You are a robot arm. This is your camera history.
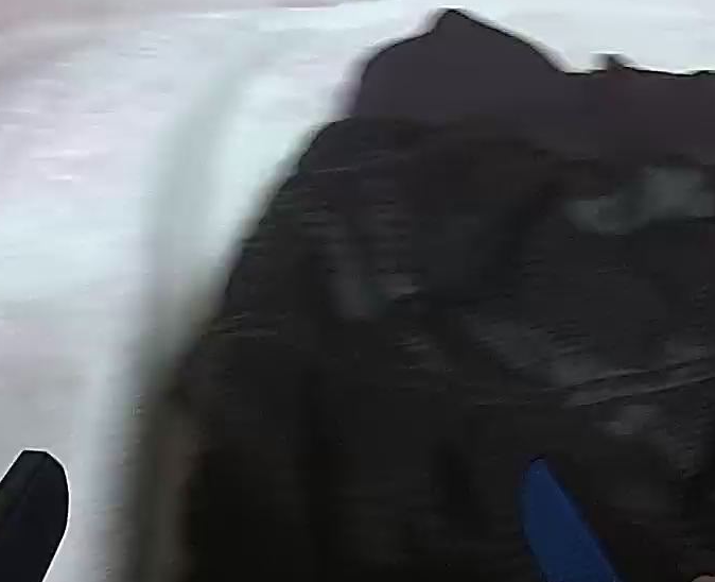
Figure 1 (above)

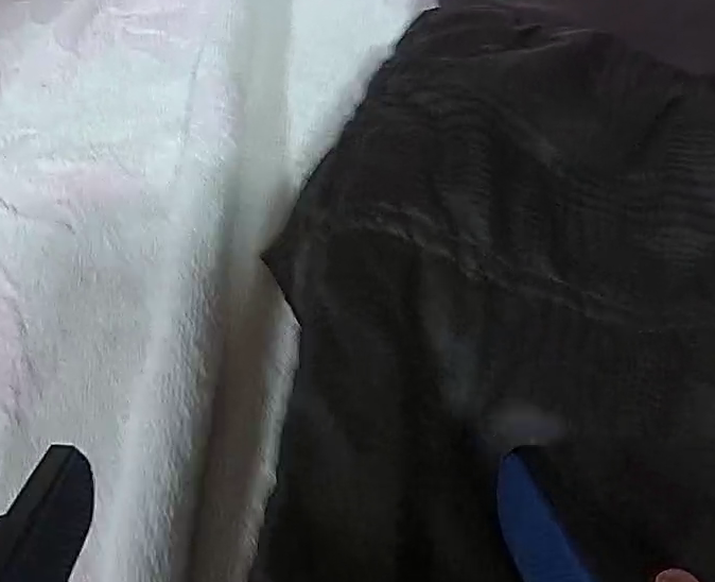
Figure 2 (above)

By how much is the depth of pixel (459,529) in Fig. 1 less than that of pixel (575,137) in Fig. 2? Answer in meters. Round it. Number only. 0.03
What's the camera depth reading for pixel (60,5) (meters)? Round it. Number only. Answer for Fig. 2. 0.30
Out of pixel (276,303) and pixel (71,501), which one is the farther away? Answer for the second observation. pixel (276,303)
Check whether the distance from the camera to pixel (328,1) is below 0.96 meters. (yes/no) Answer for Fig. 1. yes
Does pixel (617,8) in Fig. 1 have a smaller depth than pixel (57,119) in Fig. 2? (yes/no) no
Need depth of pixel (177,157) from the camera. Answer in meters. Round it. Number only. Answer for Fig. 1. 0.29
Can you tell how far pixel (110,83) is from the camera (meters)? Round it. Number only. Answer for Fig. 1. 0.34
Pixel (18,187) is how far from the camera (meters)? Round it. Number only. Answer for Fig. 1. 0.28
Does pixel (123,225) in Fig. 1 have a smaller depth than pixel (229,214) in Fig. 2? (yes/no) no
